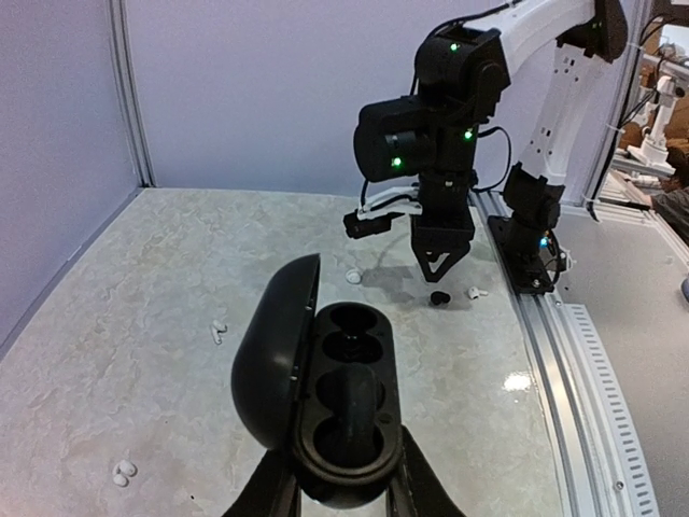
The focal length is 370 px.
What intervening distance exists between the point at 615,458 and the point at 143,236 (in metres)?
0.76

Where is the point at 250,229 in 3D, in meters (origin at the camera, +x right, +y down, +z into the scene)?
(-0.153, -0.039, 0.602)

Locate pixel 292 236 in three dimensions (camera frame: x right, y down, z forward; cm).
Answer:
(-8.0, -2.8, 59.1)

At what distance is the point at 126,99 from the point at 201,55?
0.667 ft

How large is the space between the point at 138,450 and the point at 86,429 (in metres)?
0.07

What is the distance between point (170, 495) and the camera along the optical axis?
0.867 ft

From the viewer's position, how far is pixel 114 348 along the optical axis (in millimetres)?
393

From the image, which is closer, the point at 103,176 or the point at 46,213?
the point at 46,213

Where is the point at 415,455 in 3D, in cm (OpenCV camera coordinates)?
(1.7, 4.7, 7.6)

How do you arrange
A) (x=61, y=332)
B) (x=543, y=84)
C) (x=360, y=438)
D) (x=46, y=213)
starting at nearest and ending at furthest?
1. (x=360, y=438)
2. (x=61, y=332)
3. (x=46, y=213)
4. (x=543, y=84)

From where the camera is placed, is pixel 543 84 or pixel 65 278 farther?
pixel 543 84

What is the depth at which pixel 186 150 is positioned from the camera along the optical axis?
0.74m

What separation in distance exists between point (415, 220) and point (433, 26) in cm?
40.8

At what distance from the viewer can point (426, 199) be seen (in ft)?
1.23

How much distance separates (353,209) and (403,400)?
38.2 cm

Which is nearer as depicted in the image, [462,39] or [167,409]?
[462,39]

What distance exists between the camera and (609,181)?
2.769 feet

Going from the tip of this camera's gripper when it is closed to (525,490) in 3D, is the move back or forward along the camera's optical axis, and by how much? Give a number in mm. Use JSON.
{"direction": "forward", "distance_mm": 180}

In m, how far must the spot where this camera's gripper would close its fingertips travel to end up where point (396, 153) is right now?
0.26

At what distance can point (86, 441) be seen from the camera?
0.29m

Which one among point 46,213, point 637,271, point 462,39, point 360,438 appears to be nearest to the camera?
point 360,438

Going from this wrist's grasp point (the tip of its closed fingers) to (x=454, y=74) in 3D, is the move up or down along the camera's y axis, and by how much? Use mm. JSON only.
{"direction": "up", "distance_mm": 206}

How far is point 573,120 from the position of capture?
401 mm

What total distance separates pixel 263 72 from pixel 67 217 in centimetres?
45.4

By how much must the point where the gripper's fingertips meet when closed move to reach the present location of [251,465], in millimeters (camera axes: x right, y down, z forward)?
(-85, 148, 207)

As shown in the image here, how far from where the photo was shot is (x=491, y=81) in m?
0.28

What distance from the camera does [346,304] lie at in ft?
0.36
